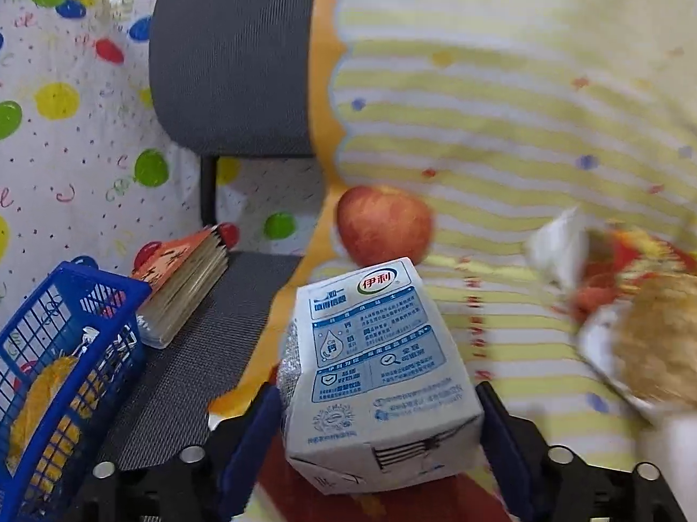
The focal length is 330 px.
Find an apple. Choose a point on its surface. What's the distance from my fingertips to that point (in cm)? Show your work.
Where the fingertips would meet: at (374, 390), depth ≈ 13.1 cm
Apple: at (382, 223), depth ≈ 22.8 cm
Ahead = object depth − fingertip depth = 22.8 − 13.1 = 9.7 cm
Right of the fingertips ≈ 0.5 cm
Down from the fingertips ≈ -9.2 cm
Straight-line distance = √(ahead² + right² + down²) = √(9.7² + 0.5² + (-9.2)²) = 13.4 cm
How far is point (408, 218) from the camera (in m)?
0.232
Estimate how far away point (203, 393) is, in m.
0.168
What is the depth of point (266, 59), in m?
0.203
